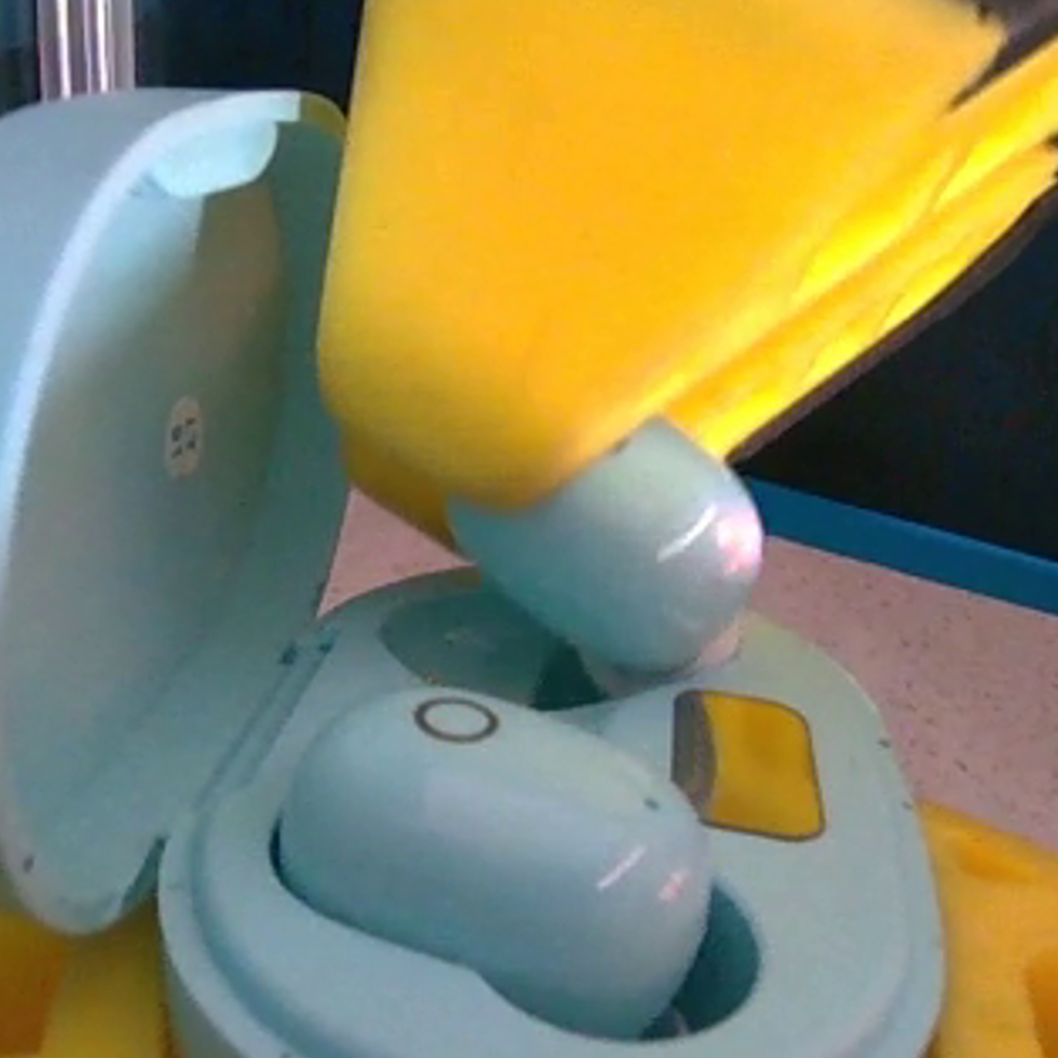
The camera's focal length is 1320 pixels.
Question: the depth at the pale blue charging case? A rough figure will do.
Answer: I'd estimate 66 millimeters.

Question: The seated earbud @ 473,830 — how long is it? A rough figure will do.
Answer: It comes to about 19 millimeters.

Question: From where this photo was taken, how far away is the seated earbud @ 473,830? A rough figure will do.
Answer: Around 55 millimeters.

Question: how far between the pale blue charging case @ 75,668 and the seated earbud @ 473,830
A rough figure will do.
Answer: The distance is about 24 millimeters.

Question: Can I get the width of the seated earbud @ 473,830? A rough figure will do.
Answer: Roughly 11 millimeters.

